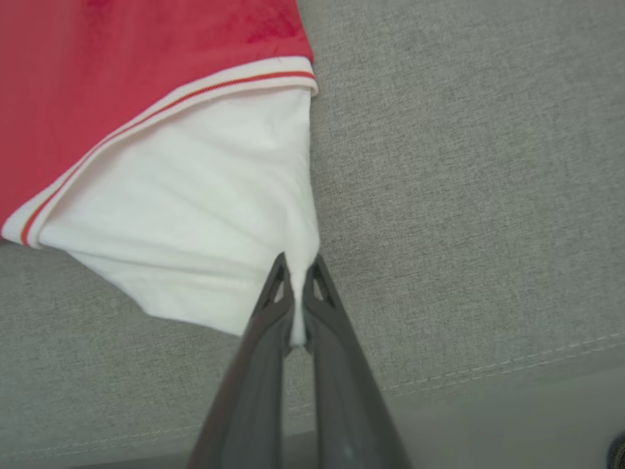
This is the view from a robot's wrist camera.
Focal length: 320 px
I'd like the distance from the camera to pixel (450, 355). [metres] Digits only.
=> 0.15
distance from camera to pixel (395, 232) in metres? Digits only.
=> 0.15
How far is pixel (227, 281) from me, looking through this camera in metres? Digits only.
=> 0.14
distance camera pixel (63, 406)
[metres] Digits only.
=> 0.15
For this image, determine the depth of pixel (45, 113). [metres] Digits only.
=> 0.16
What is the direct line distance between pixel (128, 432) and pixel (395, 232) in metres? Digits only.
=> 0.16
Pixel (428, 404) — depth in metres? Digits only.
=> 0.15
